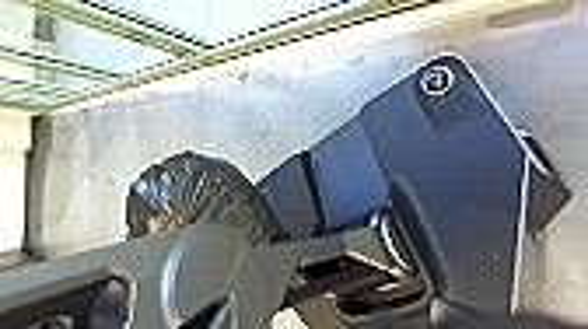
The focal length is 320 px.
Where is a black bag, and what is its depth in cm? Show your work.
Pixel: (197, 187)
Edge pixels: (131, 194), (264, 201)
Apparent span = √((264 - 131)² + (201 - 194)²) = 133 px
True span ≈ 24.1 cm
Distance from the camera = focal length · true span / apparent span = 320 · 24.1 / 133 = 58.0 cm
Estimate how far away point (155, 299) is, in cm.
24.7
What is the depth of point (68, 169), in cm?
303.1
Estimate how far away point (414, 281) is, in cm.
56.5
